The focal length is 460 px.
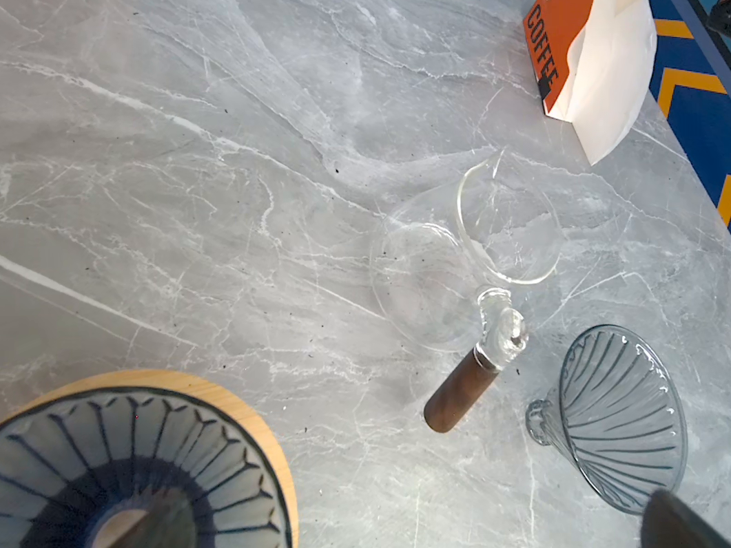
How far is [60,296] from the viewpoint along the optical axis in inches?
11.19

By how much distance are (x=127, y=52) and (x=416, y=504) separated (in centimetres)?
35.2

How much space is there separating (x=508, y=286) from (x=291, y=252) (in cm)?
18.5

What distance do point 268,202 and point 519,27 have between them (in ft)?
1.22

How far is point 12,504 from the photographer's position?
0.15m

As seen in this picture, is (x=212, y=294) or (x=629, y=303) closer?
(x=212, y=294)

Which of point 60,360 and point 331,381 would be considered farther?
point 331,381

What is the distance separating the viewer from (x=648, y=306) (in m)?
0.44

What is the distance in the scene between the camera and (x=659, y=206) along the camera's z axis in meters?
0.50

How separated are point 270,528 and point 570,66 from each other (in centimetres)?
45.6

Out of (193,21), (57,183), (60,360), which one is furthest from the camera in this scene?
(193,21)

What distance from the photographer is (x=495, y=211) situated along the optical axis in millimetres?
412

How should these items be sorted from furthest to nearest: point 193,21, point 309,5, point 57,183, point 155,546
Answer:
point 309,5 > point 193,21 > point 57,183 > point 155,546

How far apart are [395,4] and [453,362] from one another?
1.085 ft

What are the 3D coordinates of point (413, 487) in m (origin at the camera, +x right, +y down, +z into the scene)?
(0.033, 0.133, 0.314)

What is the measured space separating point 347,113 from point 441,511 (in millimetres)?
293

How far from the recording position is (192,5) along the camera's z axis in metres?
0.37

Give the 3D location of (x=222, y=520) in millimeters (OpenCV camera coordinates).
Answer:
(-46, 77, 166)

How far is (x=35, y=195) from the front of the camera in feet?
0.97

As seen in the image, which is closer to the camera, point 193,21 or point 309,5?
point 193,21

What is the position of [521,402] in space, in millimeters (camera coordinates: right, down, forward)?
(125, 95, 361)

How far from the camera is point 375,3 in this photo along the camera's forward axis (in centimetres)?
44.0

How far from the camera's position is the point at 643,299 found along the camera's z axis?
0.44 meters
